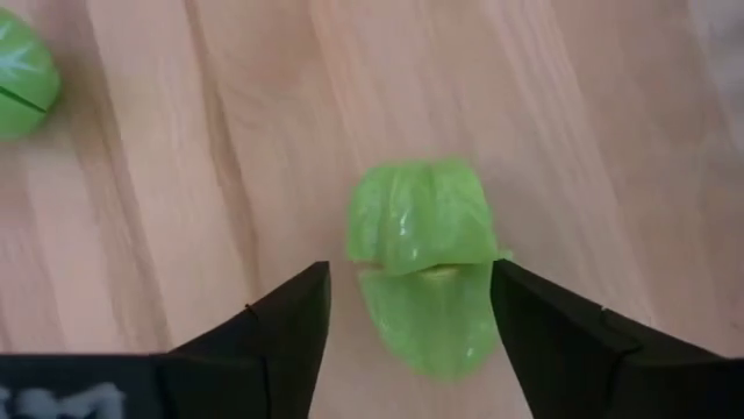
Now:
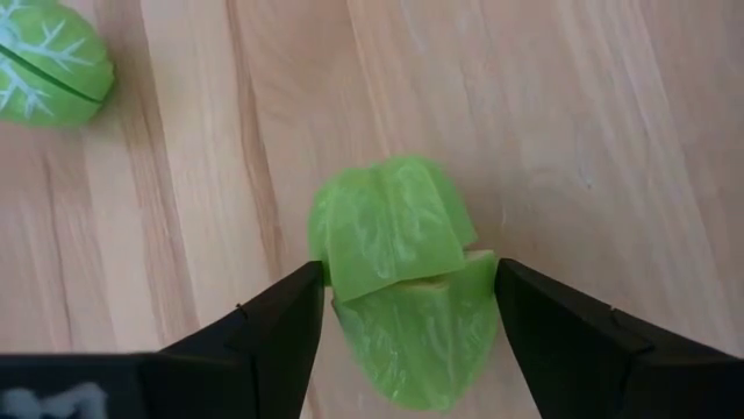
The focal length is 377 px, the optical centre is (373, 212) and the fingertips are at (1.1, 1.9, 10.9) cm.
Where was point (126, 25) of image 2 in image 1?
[71, 27]
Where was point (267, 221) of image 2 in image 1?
[243, 227]
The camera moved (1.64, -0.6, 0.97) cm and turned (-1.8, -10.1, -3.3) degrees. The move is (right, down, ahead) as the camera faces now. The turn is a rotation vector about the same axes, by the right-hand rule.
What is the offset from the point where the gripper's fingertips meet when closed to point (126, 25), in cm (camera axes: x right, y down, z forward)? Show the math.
Same point in image 1: (71, 27)
Lens distortion: small
With the camera's turn undone = (71, 27) rotated by (1.8, 10.1, 3.3) degrees = (174, 20)
Disparity in x = 174 - 126 = 48 px
Pixels from centre = 174 - 373 = -199 px
Depth = (focal length * move right - pixels from centre * move ahead) / disparity = (377 * 1.64 - (-199) * 0.97) / 48 = (618.28 - (-193.03)) / 48 = 811.31 / 48 = 16.9 cm
Right of the camera: about -11.2 cm
Down from the camera: about -8.5 cm
From the fingertips = (right, down, depth) - fingertips = (-11.2, -8.5, 16.9) - (1.1, 1.9, 10.9) = (-12.3, -10.4, 6.0) cm
Between the fingers? no
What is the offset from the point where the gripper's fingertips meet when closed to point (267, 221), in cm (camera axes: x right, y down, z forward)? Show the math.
Same point in image 1: (243, 227)
Lens distortion: small
With the camera's turn undone = (243, 227) rotated by (1.8, 10.1, 3.3) degrees = (314, 209)
Disparity in x = 314 - 267 = 47 px
Pixels from centre = 314 - 373 = -59 px
Depth = (focal length * move right - pixels from centre * move ahead) / disparity = (377 * 1.64 - (-59) * 0.97) / 47 = (618.28 - (-57.23)) / 47 = 675.51 / 47 = 14.4 cm
Right of the camera = (x - centre x) * depth / focal length = (267 - 373) * 14.4 / 377 = -4.0 cm
Down from the camera = (y - centre y) * depth / focal length = (221 - 212) * 14.4 / 377 = 0.3 cm
From the fingertips = (right, down, depth) - fingertips = (-4.0, 0.3, 14.4) - (1.1, 1.9, 10.9) = (-5.1, -1.6, 3.5) cm
Between the fingers? no
